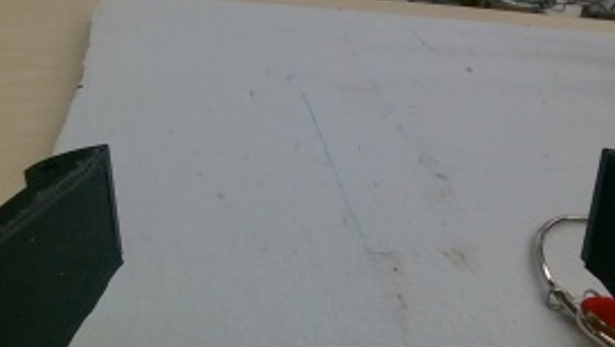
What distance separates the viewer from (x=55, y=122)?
26.4 centimetres

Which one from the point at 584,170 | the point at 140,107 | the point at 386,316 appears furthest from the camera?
the point at 584,170

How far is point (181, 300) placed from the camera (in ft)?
0.606

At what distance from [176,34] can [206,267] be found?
19.5 centimetres

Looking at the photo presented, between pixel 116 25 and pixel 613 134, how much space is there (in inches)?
13.95

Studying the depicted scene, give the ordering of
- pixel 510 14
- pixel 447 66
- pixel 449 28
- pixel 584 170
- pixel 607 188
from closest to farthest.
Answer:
pixel 607 188
pixel 584 170
pixel 447 66
pixel 449 28
pixel 510 14

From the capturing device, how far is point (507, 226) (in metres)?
0.249

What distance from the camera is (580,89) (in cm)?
38.7

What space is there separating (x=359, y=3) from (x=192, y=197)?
0.317m

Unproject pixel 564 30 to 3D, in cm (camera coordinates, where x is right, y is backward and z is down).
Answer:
(25.9, -48.4, -14.5)

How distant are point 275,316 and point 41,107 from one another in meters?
0.187

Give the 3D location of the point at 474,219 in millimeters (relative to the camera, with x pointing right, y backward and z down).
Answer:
(84, -248, 23)

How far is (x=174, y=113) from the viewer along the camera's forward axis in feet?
0.870

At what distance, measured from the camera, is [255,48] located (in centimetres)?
33.6

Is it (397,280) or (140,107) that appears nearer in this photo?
(397,280)

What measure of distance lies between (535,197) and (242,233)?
0.164m

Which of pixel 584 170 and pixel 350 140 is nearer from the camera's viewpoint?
pixel 350 140

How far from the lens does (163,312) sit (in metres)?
0.180

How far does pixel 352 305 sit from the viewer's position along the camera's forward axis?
19.7 centimetres

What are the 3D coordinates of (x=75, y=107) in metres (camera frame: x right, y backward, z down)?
(-0.123, -0.254, -0.035)

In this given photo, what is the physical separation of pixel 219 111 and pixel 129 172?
0.224 ft

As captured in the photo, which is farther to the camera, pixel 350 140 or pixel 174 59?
pixel 174 59

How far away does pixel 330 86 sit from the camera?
317mm
